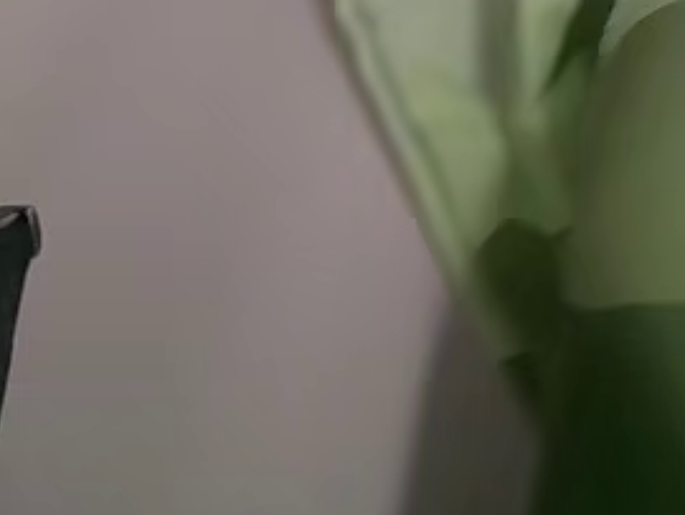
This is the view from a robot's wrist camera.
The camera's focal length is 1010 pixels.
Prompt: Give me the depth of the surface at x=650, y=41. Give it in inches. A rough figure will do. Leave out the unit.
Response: 6

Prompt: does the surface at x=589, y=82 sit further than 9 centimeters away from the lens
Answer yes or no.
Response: yes

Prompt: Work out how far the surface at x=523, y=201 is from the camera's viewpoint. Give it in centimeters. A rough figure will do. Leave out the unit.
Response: 17

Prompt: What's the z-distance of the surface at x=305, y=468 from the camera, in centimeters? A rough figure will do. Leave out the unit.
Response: 14

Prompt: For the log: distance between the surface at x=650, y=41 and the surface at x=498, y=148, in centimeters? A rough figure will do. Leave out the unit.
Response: 3

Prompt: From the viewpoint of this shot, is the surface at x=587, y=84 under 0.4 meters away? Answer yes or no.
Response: yes

